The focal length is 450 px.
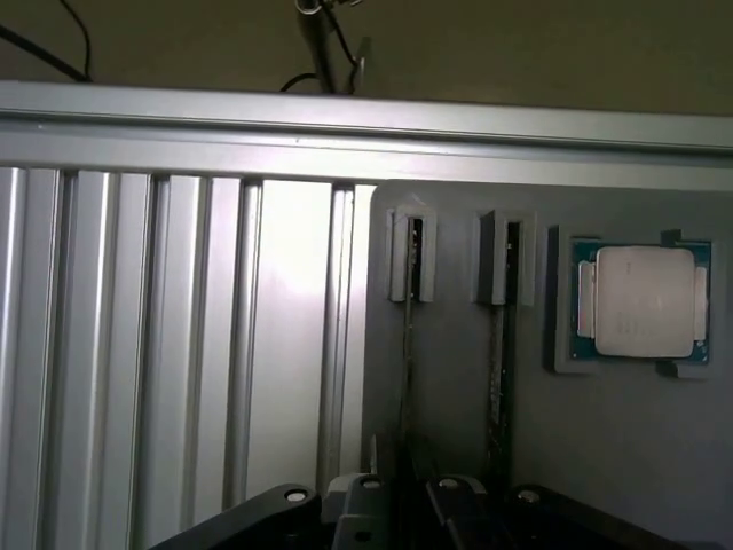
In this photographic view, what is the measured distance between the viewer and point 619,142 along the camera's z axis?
7.41 inches

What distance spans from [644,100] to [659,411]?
109.6cm

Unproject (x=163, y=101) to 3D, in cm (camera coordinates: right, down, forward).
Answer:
(-8.5, -7.6, 18.9)

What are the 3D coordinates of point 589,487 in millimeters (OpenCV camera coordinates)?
(90, 83, 179)

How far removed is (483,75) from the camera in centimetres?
102.6

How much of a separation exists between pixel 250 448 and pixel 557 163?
0.175 meters

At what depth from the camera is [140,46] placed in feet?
3.350

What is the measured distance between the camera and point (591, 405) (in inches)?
7.05

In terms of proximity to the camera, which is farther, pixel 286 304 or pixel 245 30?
pixel 245 30

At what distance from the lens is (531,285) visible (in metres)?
0.159

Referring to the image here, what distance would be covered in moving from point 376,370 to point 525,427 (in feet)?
0.209

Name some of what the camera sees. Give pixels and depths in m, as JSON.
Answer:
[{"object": "grey tray", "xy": [596, 457], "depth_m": 0.179}, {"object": "silver-lidded processor", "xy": [641, 300], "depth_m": 0.167}]

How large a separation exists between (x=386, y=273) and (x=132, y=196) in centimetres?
11.2

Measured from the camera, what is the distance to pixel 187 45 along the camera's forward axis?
3.350ft

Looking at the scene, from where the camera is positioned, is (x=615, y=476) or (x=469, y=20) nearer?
(x=615, y=476)

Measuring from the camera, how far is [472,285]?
18.0cm

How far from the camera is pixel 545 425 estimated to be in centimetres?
17.9
